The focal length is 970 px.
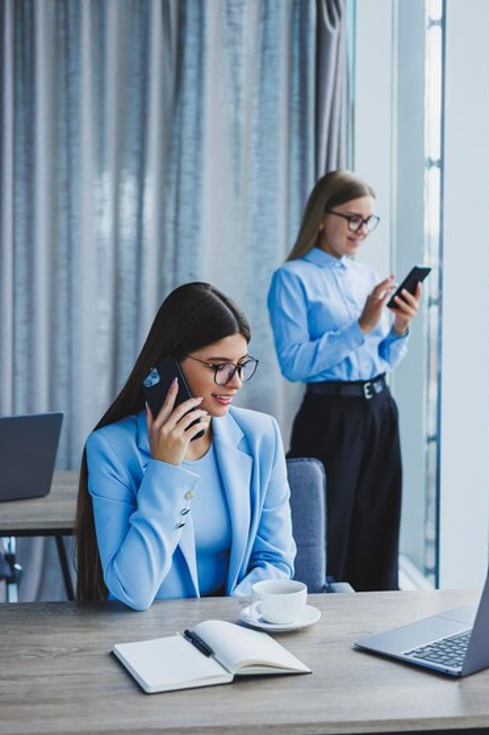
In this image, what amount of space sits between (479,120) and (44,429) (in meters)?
1.44

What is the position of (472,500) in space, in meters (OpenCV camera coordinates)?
(0.63, 0.37, 2.68)

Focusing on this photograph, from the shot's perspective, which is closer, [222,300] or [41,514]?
[222,300]

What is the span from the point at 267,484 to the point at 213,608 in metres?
0.35

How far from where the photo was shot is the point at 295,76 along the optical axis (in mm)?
3854

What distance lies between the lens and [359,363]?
124 inches

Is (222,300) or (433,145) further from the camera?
(433,145)

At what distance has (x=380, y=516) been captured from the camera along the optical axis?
328 cm

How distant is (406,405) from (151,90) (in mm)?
1594

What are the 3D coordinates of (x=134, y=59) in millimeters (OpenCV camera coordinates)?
(-432, -1209, 3803)

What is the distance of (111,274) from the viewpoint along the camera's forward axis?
3844mm

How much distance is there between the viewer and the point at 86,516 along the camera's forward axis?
1841 mm

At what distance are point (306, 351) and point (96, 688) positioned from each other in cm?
187

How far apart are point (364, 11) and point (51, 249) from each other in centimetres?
156

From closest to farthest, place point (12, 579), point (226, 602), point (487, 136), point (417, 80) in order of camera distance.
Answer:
point (226, 602), point (487, 136), point (12, 579), point (417, 80)

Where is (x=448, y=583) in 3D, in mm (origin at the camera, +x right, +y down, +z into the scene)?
(576, 608, 2726)

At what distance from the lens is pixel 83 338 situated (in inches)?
150

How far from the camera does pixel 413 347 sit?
12.4ft

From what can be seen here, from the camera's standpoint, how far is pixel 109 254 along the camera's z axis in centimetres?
384

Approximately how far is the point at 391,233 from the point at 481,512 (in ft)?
4.99

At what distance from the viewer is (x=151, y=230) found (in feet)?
12.5

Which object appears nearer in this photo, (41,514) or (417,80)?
(41,514)

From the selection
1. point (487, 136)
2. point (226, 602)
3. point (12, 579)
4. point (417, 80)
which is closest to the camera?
point (226, 602)
